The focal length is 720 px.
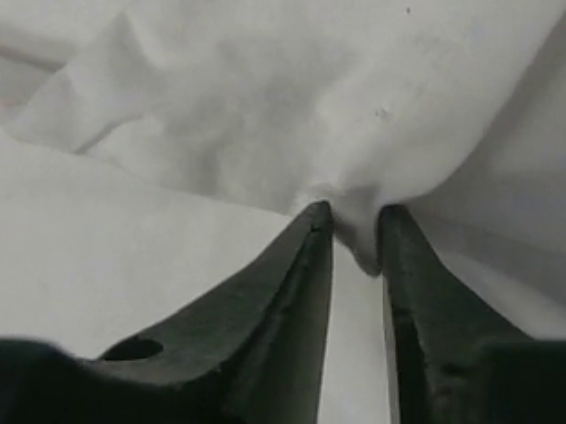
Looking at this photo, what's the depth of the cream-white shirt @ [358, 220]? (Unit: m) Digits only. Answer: 0.154
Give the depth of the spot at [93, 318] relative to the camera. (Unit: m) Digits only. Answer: 0.224
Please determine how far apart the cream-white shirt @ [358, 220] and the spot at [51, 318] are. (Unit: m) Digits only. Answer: 0.122
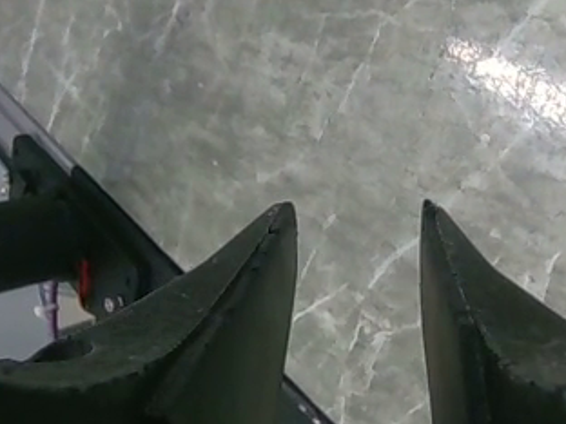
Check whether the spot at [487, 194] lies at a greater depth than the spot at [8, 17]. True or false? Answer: False
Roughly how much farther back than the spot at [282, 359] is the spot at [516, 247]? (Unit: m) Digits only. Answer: 0.126
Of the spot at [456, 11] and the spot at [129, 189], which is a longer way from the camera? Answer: spot at [129, 189]
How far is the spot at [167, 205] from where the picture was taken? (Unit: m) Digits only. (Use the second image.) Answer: 0.454
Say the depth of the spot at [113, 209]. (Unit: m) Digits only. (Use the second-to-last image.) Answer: 0.200
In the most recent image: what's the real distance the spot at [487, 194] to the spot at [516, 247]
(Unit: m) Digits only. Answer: 0.023
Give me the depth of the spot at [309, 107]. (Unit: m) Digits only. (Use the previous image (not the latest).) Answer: 0.151
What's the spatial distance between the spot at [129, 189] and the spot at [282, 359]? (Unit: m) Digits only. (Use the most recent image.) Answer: 0.366
